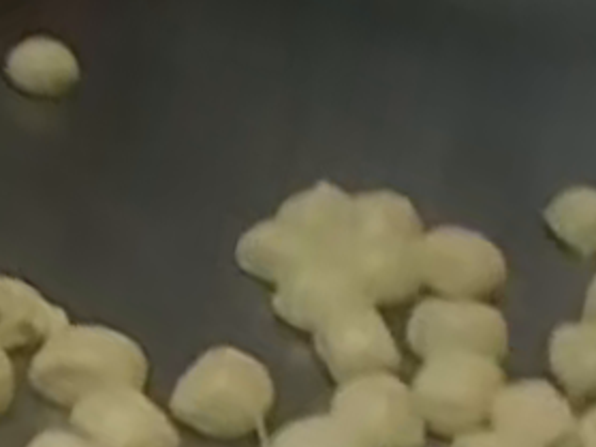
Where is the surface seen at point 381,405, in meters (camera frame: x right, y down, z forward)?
(0.048, 0.105, 0.960)

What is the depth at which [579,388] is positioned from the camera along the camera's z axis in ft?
3.593

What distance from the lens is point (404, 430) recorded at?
0.965 m

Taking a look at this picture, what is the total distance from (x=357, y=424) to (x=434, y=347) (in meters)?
0.151

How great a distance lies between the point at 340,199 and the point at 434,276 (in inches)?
3.54

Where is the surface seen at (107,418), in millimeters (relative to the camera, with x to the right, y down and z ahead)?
(-107, 110, 931)

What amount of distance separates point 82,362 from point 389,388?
0.602 feet

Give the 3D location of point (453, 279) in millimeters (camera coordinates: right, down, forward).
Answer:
(111, 40, 1198)

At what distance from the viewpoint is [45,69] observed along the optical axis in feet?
4.827

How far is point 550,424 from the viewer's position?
978mm

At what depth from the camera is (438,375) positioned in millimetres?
1023

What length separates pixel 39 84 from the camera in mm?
1483

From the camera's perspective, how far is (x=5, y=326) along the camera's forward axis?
1.034 meters

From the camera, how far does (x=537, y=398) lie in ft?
3.246

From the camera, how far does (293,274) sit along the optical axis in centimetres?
116.5
